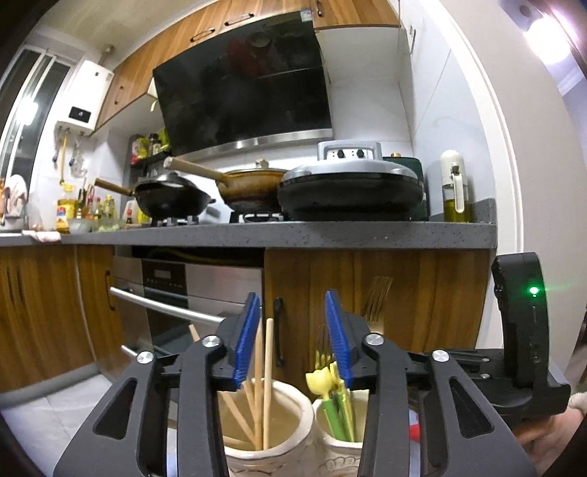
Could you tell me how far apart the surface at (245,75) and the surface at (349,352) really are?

42.0 inches

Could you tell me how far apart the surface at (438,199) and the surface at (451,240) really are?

14.3 inches

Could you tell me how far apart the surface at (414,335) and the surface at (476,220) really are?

9.9 inches

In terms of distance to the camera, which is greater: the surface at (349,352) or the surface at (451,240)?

the surface at (451,240)

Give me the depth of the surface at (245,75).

30.5 inches

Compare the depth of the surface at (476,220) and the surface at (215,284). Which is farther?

the surface at (215,284)

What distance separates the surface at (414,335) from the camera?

13.6 inches

